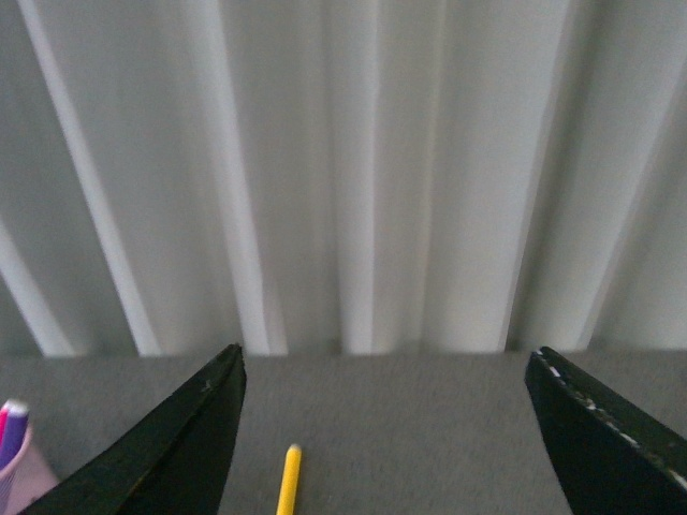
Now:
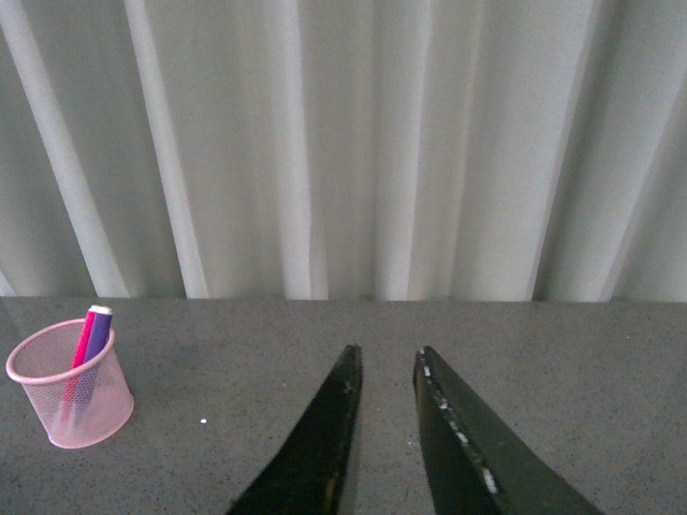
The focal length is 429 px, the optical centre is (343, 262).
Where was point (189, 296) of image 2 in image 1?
[140, 353]
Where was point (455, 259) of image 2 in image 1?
[423, 306]
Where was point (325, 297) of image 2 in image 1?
[285, 353]
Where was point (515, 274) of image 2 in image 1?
[486, 324]
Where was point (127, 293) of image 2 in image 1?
[73, 352]
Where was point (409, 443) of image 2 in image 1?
out of view
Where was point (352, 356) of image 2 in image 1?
on the gripper
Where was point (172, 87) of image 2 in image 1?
[97, 145]
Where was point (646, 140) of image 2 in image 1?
[620, 190]
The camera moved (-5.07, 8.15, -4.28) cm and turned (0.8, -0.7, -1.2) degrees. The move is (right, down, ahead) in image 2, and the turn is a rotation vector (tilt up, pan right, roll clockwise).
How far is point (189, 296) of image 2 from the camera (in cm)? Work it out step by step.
Same point in image 1: (140, 353)
Lens distortion: small
Corrected for the turn = (140, 353) rotated by (-0.8, 0.7, 1.2) degrees = (144, 355)
Parallax in y = 355 − 296 = 59 px
Pixels from centre = 355 − 262 = 93 px
Depth = (focal length × move down − pixels from centre × move ahead) ÷ parallax = (429 × 8.15 − 93 × (-4.28)) ÷ 59 = (3496.35 − (-398.04)) ÷ 59 = 3894.39 ÷ 59 = 66.0 cm
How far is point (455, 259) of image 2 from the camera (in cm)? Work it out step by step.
Same point in image 1: (423, 306)
Lens distortion: small
Corrected for the turn = (423, 306) rotated by (-0.8, 0.7, 1.2) degrees = (428, 314)
Parallax in y = 314 − 259 = 55 px
Pixels from centre = 314 − 262 = 52 px
Depth = (focal length × move down − pixels from centre × move ahead) ÷ parallax = (429 × 8.15 − 52 × (-4.28)) ÷ 55 = (3496.35 − (-222.56)) ÷ 55 = 3718.91 ÷ 55 = 67.6 cm
